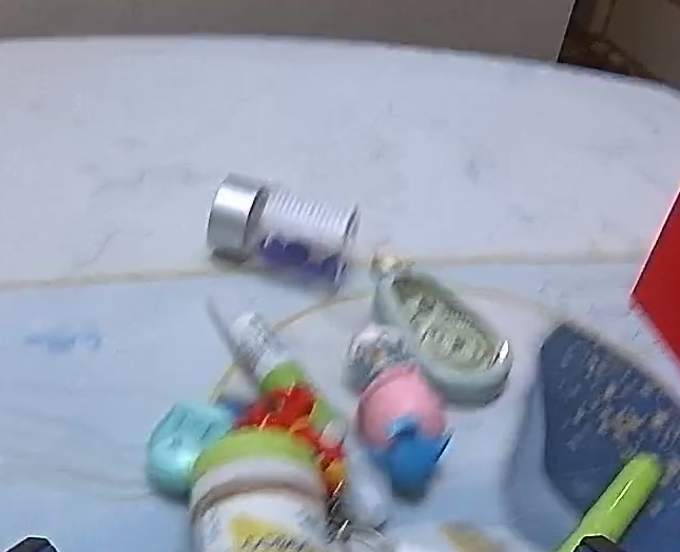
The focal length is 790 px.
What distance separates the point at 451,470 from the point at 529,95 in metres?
0.42

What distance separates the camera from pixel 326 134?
1.714ft

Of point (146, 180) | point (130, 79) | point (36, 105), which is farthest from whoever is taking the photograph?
point (130, 79)

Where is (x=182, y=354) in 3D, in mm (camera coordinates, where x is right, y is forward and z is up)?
(-69, 342, -34)

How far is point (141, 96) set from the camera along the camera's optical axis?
0.53 m

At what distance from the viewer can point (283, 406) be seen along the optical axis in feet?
0.96

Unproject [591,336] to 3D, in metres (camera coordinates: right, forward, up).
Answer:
(0.133, 0.402, -0.030)

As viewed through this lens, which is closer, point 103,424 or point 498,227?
point 103,424

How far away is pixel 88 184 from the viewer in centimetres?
43.2

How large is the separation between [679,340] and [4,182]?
38.5 centimetres

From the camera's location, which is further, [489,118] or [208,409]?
[489,118]

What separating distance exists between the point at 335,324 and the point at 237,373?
0.06 m

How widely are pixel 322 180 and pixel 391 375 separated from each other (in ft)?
0.65

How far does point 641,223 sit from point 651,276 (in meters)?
0.10

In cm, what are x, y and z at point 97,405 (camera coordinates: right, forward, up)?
(-9.9, 31.0, -5.2)

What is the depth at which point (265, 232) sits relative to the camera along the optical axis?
1.234 feet

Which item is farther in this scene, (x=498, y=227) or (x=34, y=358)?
(x=498, y=227)

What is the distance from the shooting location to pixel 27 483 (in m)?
0.27

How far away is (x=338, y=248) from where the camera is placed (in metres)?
0.38

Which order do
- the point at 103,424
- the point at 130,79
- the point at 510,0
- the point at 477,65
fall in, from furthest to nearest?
1. the point at 510,0
2. the point at 477,65
3. the point at 130,79
4. the point at 103,424

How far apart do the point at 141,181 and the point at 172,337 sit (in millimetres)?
132

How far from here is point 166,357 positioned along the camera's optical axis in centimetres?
33.9

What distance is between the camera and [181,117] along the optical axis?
0.51m
